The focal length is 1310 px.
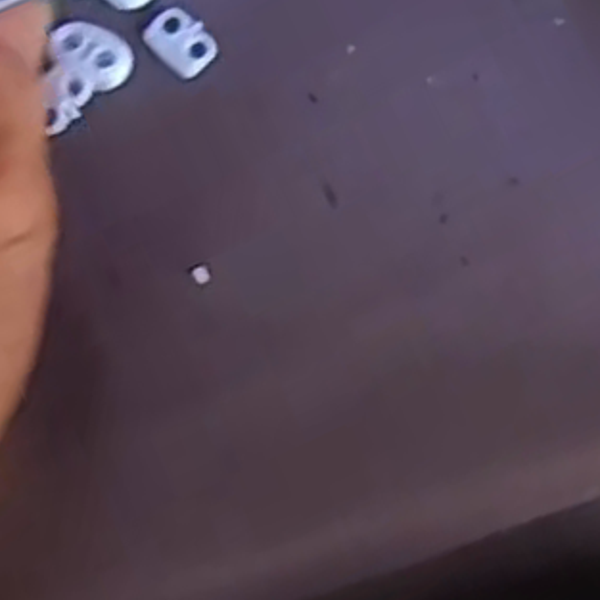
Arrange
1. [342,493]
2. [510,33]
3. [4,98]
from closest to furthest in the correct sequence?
[4,98]
[342,493]
[510,33]

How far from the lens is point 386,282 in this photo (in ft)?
1.05

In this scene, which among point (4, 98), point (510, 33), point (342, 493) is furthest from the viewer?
point (510, 33)

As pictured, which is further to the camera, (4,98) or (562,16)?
(562,16)

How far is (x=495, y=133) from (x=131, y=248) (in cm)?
9.7

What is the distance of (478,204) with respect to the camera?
32.6 centimetres

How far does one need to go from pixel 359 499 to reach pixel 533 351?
0.178 feet

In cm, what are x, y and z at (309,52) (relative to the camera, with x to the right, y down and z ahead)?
(0.3, -6.4, 33.8)

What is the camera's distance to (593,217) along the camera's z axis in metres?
0.33

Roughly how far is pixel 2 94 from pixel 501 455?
0.14 m

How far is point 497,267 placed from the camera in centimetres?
32.0

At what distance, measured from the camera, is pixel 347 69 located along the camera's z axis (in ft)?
1.11

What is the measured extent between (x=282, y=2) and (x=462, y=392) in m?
0.11

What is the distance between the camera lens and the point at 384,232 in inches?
12.74

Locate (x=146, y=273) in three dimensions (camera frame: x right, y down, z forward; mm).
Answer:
(-37, -7, 317)

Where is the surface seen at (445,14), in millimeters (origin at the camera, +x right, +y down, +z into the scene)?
(39, -76, 344)

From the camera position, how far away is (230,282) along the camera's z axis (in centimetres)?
31.8

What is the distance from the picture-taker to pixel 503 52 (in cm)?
34.0

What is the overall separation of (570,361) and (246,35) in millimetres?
117

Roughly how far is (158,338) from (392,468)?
0.206 ft

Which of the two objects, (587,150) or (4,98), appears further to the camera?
(587,150)

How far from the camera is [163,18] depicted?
33.7 centimetres
